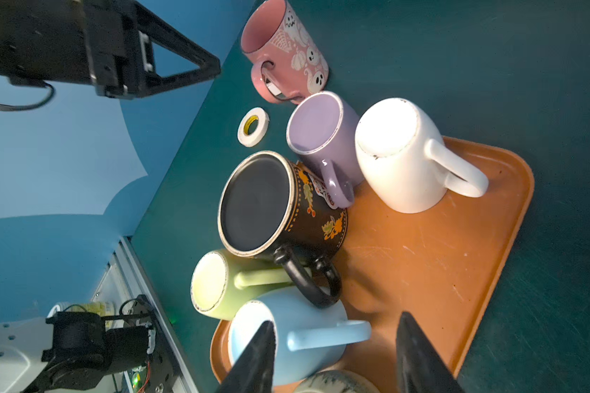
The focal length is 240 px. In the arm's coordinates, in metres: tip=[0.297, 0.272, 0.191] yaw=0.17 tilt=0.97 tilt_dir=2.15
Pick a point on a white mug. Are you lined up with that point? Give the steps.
White mug: pixel (410, 167)
Spot straight below the gripper: (413, 318)
Offset right in the picture ~ 0.029 m
Offset up in the picture ~ 0.107 m
Picture right, in the arm's axes = (cos(yaw), sin(yaw)) = (cos(0.17), sin(0.17)) = (0.986, 0.169)
Picture up, in the arm's axes = (-sin(yaw), cos(yaw)) = (-0.169, 0.986)
Move = offset right * picture right + offset up * picture up = 0.029 * (0.986, 0.169) + 0.107 * (-0.169, 0.986) = (0.011, 0.110) m
Target = tip + move = (0.297, 0.272) + (0.011, 0.110) = (0.308, 0.382) m
Distance to move = sqrt(0.011**2 + 0.110**2) = 0.111 m
Lined up (within 0.02 m)? 0.111 >= 0.02, so no
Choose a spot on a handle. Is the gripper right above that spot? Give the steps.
Handle: pixel (467, 180)
Spot straight below the gripper: (413, 318)
Offset right in the picture ~ 0.067 m
Offset up in the picture ~ 0.100 m
Picture right, in the arm's axes = (cos(yaw), sin(yaw)) = (cos(0.17), sin(0.17)) = (0.986, 0.169)
Picture up, in the arm's axes = (-sin(yaw), cos(yaw)) = (-0.169, 0.986)
Move = offset right * picture right + offset up * picture up = 0.067 * (0.986, 0.169) + 0.100 * (-0.169, 0.986) = (0.049, 0.110) m
Target = tip + move = (0.297, 0.272) + (0.049, 0.110) = (0.346, 0.382) m
Distance to move = sqrt(0.049**2 + 0.110**2) = 0.120 m
Lined up (within 0.02 m)? 0.120 >= 0.02, so no
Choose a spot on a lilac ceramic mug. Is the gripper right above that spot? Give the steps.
Lilac ceramic mug: pixel (322, 121)
Spot straight below the gripper: (413, 318)
Offset right in the picture ~ -0.052 m
Offset up in the picture ~ 0.181 m
Picture right, in the arm's axes = (cos(yaw), sin(yaw)) = (cos(0.17), sin(0.17)) = (0.986, 0.169)
Picture up, in the arm's axes = (-sin(yaw), cos(yaw)) = (-0.169, 0.986)
Move = offset right * picture right + offset up * picture up = -0.052 * (0.986, 0.169) + 0.181 * (-0.169, 0.986) = (-0.082, 0.170) m
Target = tip + move = (0.297, 0.272) + (-0.082, 0.170) = (0.215, 0.442) m
Distance to move = sqrt((-0.082)**2 + 0.170**2) = 0.189 m
Lined up (within 0.02 m)? 0.189 >= 0.02, so no
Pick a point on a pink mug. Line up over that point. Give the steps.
Pink mug: pixel (277, 45)
Spot straight below the gripper: (413, 318)
Offset right in the picture ~ -0.108 m
Offset up in the picture ~ 0.304 m
Picture right, in the arm's axes = (cos(yaw), sin(yaw)) = (cos(0.17), sin(0.17)) = (0.986, 0.169)
Picture up, in the arm's axes = (-sin(yaw), cos(yaw)) = (-0.169, 0.986)
Move = offset right * picture right + offset up * picture up = -0.108 * (0.986, 0.169) + 0.304 * (-0.169, 0.986) = (-0.158, 0.281) m
Target = tip + move = (0.297, 0.272) + (-0.158, 0.281) = (0.139, 0.553) m
Distance to move = sqrt((-0.158)**2 + 0.281**2) = 0.322 m
Lined up already (within 0.02 m)? 0.322 >= 0.02, so no
